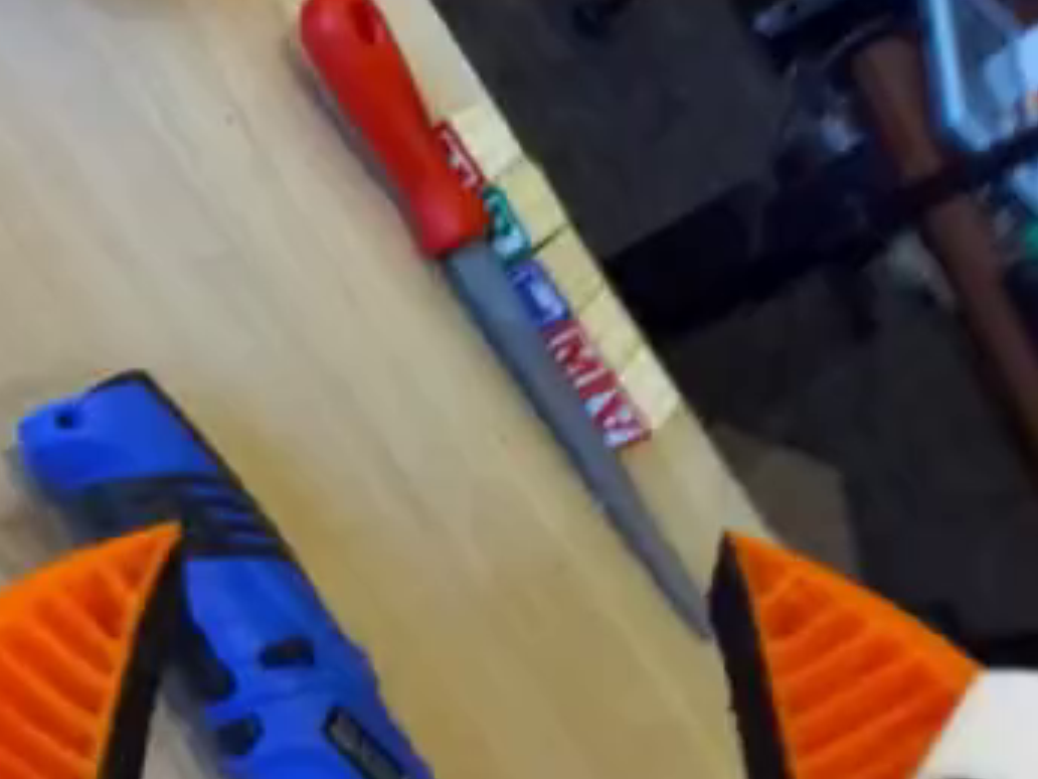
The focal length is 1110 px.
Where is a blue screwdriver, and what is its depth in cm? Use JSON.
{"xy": [261, 692], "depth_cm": 29.2}
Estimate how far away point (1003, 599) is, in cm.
292.6
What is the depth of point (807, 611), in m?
0.150
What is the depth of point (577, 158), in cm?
224.2
